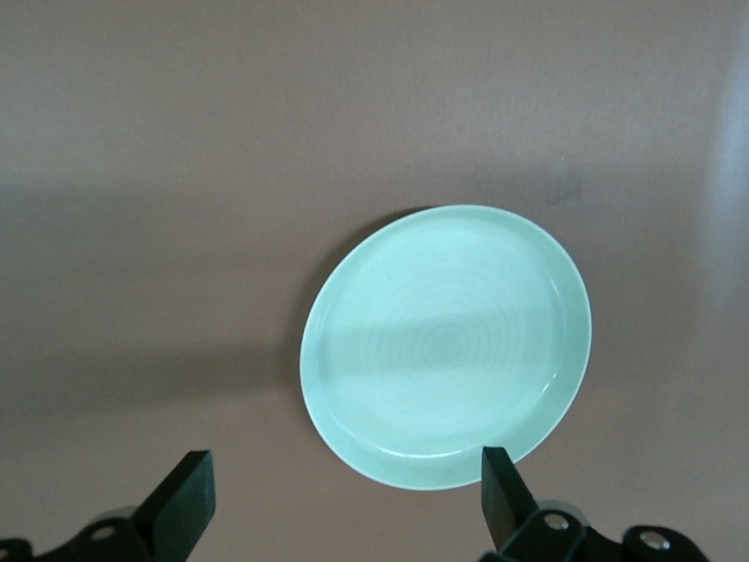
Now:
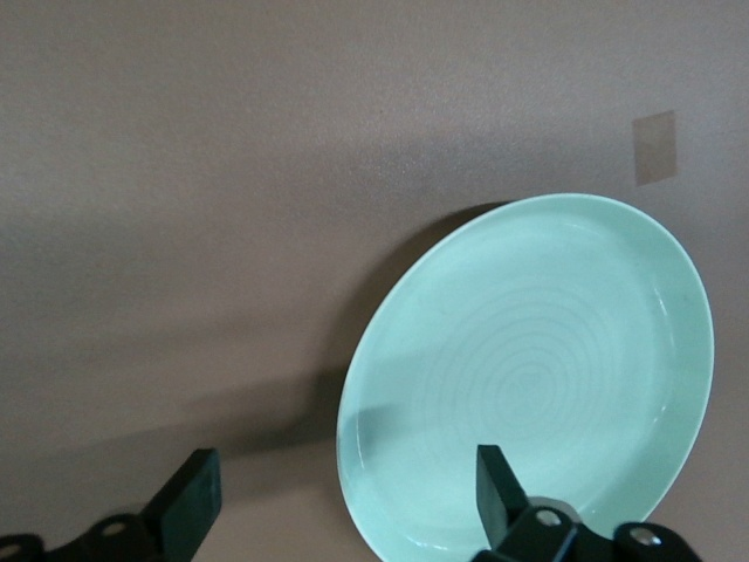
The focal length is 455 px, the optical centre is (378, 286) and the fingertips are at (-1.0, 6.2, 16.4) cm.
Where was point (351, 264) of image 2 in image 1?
[326, 235]
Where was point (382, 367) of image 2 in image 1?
[339, 310]
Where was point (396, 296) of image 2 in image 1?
[353, 261]
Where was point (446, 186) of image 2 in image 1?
[400, 190]
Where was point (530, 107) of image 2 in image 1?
[467, 142]
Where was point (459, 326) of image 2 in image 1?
[399, 289]
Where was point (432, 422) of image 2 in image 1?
[373, 357]
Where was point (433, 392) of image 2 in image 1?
[375, 336]
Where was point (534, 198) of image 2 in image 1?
[458, 206]
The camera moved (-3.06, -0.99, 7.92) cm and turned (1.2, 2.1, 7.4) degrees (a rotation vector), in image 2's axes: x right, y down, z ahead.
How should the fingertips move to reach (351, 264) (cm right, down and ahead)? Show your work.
Same point in image 1: (326, 235)
Lens distortion: small
With the camera's turn undone = (326, 235) rotated by (-1.2, -2.1, -7.4) degrees = (304, 253)
Shift in x = 304 − 351 = -47 px
Pixels from centre = 304 − 378 = -74 px
Depth = (focal length × move right − pixels from centre × move ahead) / shift = (455 × (-3.06) − (-74) × 7.92) / (-47) = (-1392.3 − (-586.08)) / (-47) = -806.22 / (-47) = 17.2 cm
Right of the camera = (x − centre x) × depth / focal length = (351 − 378) × 17.2 / 455 = -1.0 cm
Down from the camera = (y − centre y) × depth / focal length = (264 − 286) × 17.2 / 455 = -0.8 cm
From the fingertips = (right, down, depth) − fingertips = (-1.0, -0.8, 17.2) − (-1.0, 6.2, 16.4) = (0.0, -7.0, 0.8) cm
Between the fingers? no
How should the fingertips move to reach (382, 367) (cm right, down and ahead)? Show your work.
Same point in image 1: (339, 310)
Lens distortion: small
With the camera's turn undone = (339, 310) rotated by (-1.2, -2.1, -7.4) degrees = (326, 326)
Shift in x = 326 − 382 = -56 px
Pixels from centre = 326 − 378 = -52 px
Depth = (focal length × move right − pixels from centre × move ahead) / shift = (455 × (-3.06) − (-52) × 7.92) / (-56) = (-1392.3 − (-411.84)) / (-56) = -980.46 / (-56) = 17.5 cm
Right of the camera = (x − centre x) × depth / focal length = (382 − 378) × 17.5 / 455 = 0.2 cm
Down from the camera = (y − centre y) × depth / focal length = (367 − 286) × 17.5 / 455 = 3.1 cm
From the fingertips = (right, down, depth) − fingertips = (0.2, 3.1, 17.5) − (-1.0, 6.2, 16.4) = (1.2, -3.1, 1.1) cm
Between the fingers? no
